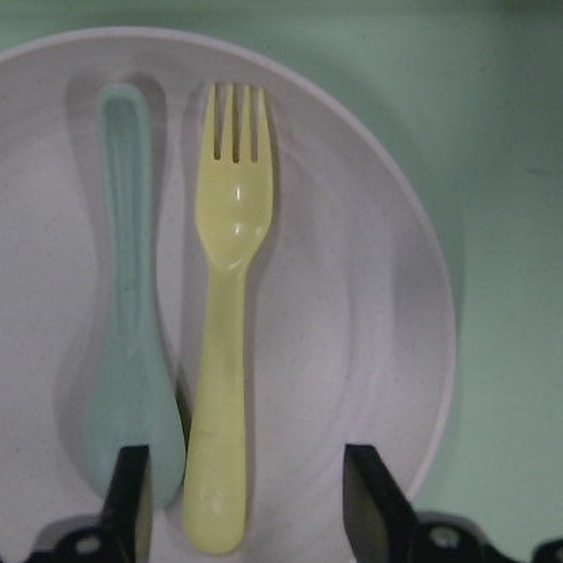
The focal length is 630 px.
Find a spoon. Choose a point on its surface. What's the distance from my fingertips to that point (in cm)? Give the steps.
Where the fingertips would meet: at (246, 483), depth ≈ 16.0 cm
Spoon: at (131, 402), depth ≈ 21.8 cm
Forward = object depth − fingertip depth = 21.8 − 16.0 = 5.8 cm
Right of the fingertips ≈ -3.5 cm
Down from the fingertips ≈ -0.7 cm
Distance = √(forward² + right² + down²) = √(5.8² + (-3.5)² + (-0.7)²) = 6.8 cm
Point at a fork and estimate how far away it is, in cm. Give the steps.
Pixel: (233, 184)
Edge pixels: (210, 552), (241, 87)
Span in the image = √((241 − 210)² + (552 − 87)²) = 466 px
Physical span ≈ 15.9 cm
Distance = focal length × physical span / span in the image = 630 × 15.9 / 466 = 21.5 cm
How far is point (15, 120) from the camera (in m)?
0.203
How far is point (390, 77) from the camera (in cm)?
20.8
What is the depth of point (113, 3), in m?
0.204
